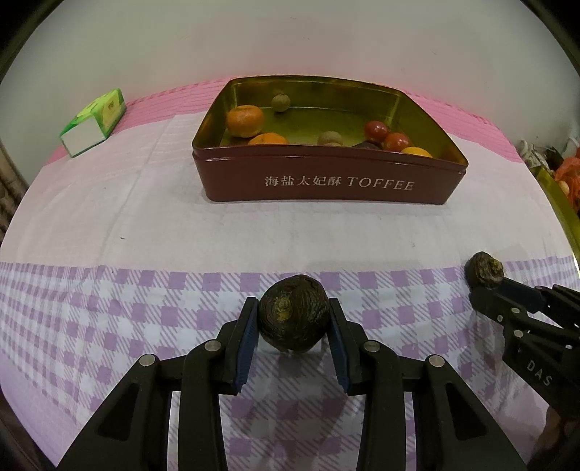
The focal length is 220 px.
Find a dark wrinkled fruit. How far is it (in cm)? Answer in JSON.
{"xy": [292, 312], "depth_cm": 10.0}
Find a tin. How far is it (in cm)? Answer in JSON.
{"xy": [327, 180], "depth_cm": 16.0}
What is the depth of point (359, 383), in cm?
6.2
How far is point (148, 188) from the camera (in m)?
0.18
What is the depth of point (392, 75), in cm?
33.0
